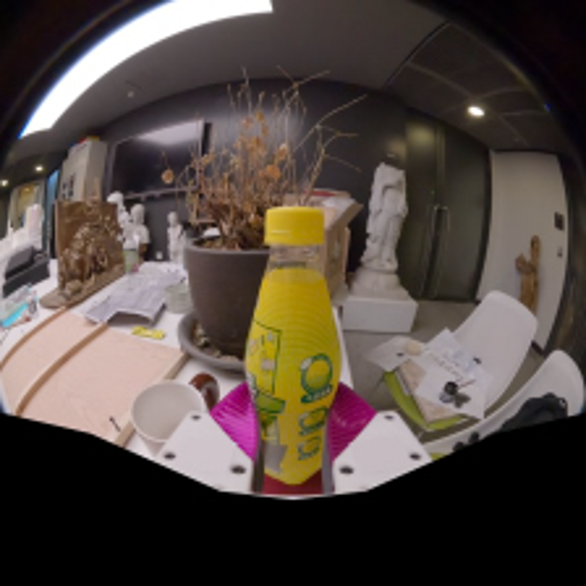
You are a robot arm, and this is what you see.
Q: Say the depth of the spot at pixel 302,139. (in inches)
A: 83.0 inches
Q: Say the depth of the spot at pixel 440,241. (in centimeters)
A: 263.1 centimeters
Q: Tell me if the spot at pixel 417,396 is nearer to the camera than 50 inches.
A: yes
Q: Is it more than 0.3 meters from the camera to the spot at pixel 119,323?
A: yes
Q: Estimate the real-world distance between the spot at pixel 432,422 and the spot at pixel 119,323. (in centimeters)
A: 95.7 centimeters
